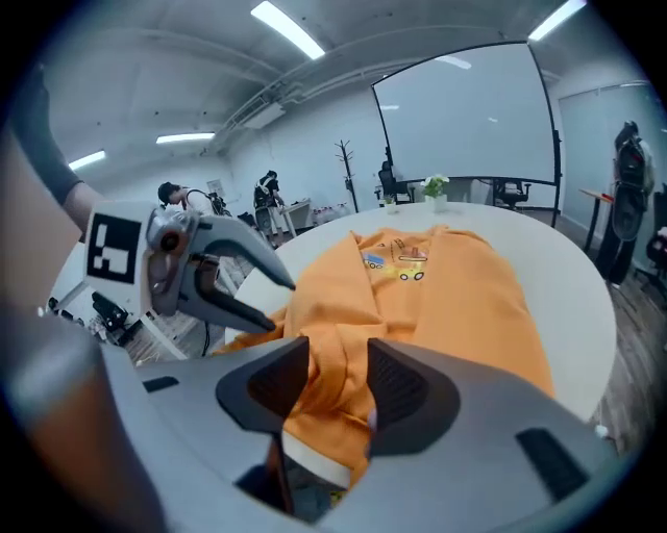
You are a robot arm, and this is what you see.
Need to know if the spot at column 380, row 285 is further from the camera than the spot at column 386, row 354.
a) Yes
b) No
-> a) Yes
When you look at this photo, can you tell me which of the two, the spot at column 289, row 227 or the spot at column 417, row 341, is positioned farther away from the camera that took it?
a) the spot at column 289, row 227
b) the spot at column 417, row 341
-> a) the spot at column 289, row 227
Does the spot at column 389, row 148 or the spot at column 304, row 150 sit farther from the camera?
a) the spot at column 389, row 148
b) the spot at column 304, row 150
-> b) the spot at column 304, row 150
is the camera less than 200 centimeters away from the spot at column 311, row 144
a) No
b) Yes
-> a) No
